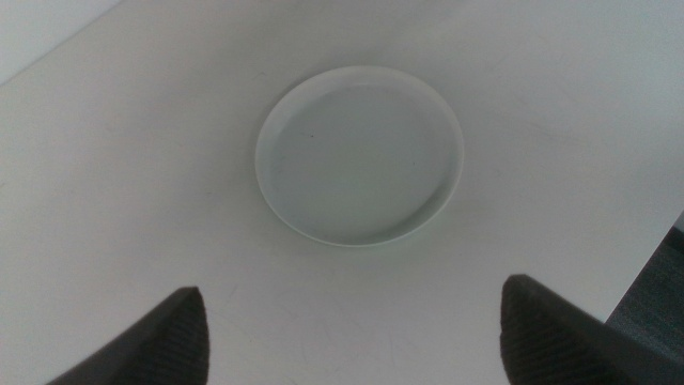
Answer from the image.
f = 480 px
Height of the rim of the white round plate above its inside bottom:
1.0 cm
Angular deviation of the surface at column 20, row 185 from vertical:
90 degrees
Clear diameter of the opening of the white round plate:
18.3 cm
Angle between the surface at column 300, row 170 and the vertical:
88 degrees
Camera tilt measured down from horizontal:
61 degrees
